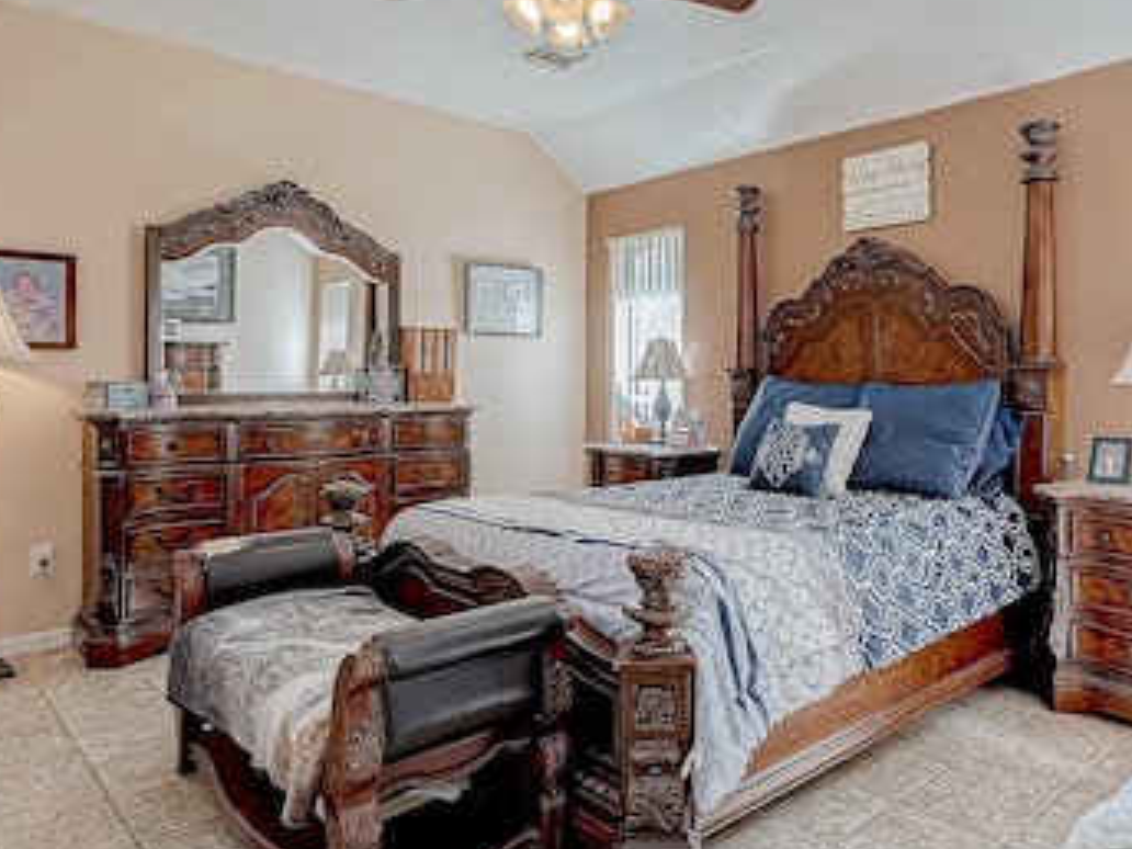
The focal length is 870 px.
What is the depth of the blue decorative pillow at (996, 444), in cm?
371.3
